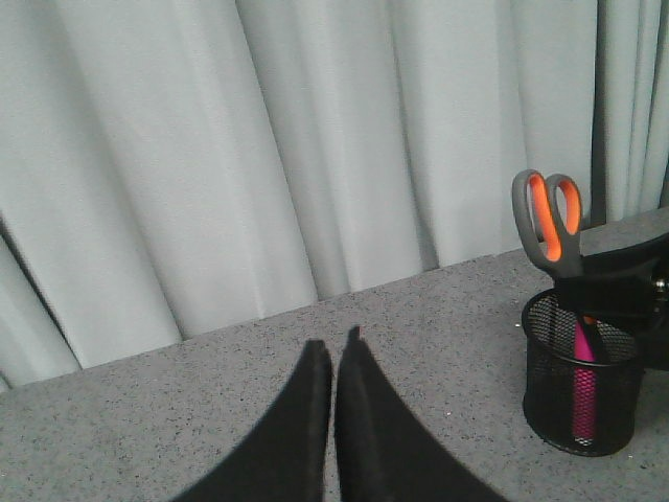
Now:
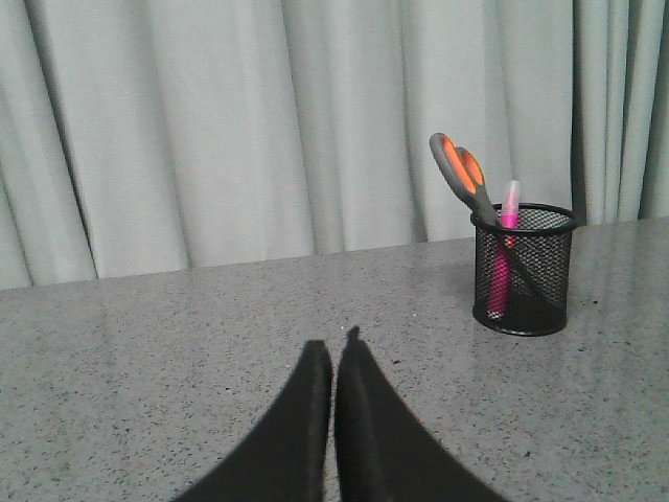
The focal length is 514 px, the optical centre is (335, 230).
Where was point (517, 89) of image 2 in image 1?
[533, 88]
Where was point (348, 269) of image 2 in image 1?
[360, 330]
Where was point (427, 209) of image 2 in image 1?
[436, 236]
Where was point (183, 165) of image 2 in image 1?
[155, 229]
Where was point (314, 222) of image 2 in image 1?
[312, 266]
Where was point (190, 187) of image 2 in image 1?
[168, 251]
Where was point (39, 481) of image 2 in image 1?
out of view
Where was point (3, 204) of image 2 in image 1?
out of view
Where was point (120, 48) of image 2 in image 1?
[54, 122]
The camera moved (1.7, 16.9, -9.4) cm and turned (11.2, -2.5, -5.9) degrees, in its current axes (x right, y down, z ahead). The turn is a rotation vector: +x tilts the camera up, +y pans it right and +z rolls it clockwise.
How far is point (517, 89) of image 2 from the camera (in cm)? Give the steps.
Same point in image 1: (533, 88)
Lens distortion: small
With the camera's turn undone = (533, 88) rotated by (-11.2, 2.5, 5.9) degrees = (561, 212)
Shift in y = 212 - 89 = 123 px
Pixels from centre = 212 - 230 = -18 px
Depth = (focal length × move down - pixels from centre × move ahead) / shift = (514 × 16.9 - (-18) × (-9.4)) / 123 = (8686.6 - 169.2) / 123 = 8517.4 / 123 = 69.2 cm
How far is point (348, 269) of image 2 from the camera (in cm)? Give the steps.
Same point in image 1: (360, 330)
Lens distortion: small
With the camera's turn undone = (360, 330) rotated by (-11.2, 2.5, 5.9) degrees = (368, 444)
Shift in y = 444 - 269 = 175 px
Pixels from centre = 444 - 230 = 214 px
Depth = (focal length × move down - pixels from centre × move ahead) / shift = (514 × 16.9 - 214 × (-9.4)) / 175 = (8686.6 - (-2011.6)) / 175 = 10698.2 / 175 = 61.1 cm
